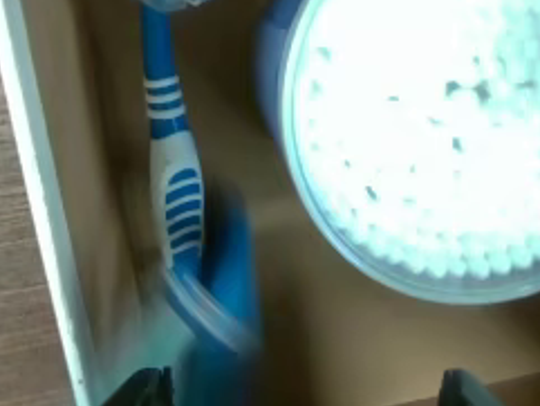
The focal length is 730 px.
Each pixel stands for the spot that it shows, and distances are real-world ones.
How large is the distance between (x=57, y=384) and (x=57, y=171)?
0.448ft

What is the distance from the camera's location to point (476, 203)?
0.141m

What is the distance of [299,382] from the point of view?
239 millimetres

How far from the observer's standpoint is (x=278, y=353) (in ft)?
0.773

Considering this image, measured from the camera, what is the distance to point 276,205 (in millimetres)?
221

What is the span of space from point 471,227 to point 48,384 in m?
0.148

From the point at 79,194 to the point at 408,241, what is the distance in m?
0.062

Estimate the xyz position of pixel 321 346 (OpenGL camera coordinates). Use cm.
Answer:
(1.7, -4.6, -23.7)

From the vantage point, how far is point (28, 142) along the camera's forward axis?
10.8 cm

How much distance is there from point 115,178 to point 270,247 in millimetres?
51

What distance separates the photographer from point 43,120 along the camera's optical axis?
0.109 meters

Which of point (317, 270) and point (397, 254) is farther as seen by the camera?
point (317, 270)

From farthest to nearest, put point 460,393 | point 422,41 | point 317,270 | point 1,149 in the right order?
point 317,270, point 1,149, point 422,41, point 460,393

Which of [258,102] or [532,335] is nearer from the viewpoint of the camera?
[258,102]

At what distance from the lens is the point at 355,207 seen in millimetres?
139

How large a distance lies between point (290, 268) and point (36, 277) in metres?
0.075

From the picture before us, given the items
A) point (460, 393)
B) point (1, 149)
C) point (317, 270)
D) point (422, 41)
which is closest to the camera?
point (460, 393)

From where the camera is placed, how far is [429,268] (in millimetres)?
143

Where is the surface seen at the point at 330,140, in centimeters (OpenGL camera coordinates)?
(1.1, 1.2, -13.5)

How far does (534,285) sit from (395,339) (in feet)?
0.324

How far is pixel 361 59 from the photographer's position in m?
0.132

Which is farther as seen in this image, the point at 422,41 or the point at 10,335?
the point at 10,335

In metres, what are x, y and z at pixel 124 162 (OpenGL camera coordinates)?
(-0.041, 0.012, -0.208)
